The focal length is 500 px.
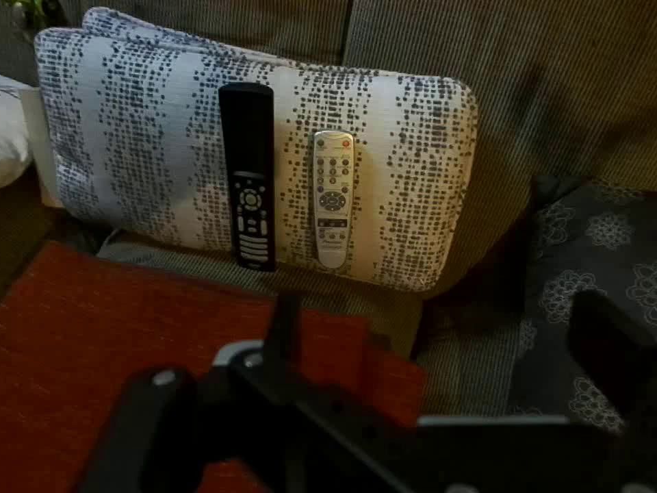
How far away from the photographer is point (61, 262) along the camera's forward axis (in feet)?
2.035

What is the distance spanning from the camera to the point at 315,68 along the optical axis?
59.6 cm

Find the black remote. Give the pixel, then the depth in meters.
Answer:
(249, 185), 0.583 meters

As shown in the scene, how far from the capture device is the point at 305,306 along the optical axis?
67.5 cm

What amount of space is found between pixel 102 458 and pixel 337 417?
0.040 m

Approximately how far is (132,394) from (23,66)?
0.914 meters

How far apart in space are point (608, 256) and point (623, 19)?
11.09 inches

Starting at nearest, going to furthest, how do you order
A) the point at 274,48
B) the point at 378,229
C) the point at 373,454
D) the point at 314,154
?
1. the point at 373,454
2. the point at 314,154
3. the point at 378,229
4. the point at 274,48

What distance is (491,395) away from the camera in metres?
0.670

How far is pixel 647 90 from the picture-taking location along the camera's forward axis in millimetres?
614

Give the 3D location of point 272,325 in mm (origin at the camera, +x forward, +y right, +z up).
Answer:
(137, -15, -22)

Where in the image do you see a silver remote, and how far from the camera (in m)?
(333, 198), 0.579 m

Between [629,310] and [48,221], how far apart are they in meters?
0.811

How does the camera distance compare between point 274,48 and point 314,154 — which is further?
point 274,48

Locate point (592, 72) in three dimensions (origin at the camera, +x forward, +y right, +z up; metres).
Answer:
(0.621, 0.330, 0.217)

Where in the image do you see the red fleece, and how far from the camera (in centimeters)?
[108,349], 56.2 centimeters

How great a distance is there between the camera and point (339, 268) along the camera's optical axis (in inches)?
25.69

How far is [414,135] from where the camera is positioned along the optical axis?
56.4 centimetres

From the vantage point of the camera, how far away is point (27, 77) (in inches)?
32.95

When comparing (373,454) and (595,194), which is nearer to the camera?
(373,454)
